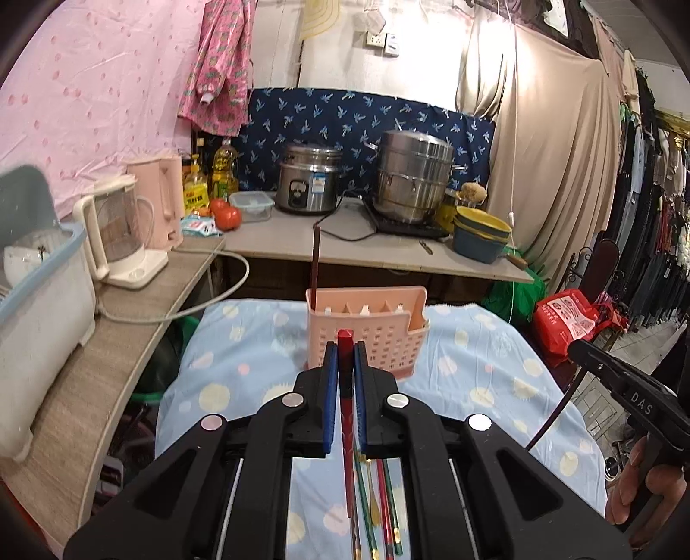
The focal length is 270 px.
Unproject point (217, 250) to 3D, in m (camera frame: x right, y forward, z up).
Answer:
(-0.326, 0.617, 0.075)

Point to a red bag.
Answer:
(565, 319)

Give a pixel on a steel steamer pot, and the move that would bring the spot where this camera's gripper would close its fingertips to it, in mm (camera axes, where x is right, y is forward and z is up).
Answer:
(414, 177), offset (230, 689, 377)

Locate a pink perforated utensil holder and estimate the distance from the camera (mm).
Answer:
(367, 330), 355 mm

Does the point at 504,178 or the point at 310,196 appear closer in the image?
the point at 310,196

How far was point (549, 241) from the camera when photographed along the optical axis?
44.12 inches

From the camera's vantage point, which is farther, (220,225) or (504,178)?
(504,178)

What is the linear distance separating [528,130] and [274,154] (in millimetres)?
1202

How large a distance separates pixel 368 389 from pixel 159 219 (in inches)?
25.83

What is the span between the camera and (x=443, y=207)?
3.457 feet

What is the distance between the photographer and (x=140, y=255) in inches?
18.19

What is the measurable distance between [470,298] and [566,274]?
0.684 meters

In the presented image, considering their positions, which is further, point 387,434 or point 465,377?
point 465,377

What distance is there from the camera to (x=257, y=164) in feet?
3.706

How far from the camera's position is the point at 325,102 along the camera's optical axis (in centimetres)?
97.2

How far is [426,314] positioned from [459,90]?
1.230 m

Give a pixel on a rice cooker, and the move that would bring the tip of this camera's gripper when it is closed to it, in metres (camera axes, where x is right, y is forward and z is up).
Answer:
(308,179), offset (-0.129, 0.755, 0.389)

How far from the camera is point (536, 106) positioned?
788 mm

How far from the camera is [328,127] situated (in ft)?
3.402

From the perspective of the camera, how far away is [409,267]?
75.4 cm

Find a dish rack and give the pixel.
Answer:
[39,276]

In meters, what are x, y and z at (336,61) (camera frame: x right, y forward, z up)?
(-0.043, 0.948, 1.038)

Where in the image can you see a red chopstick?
(346,409)
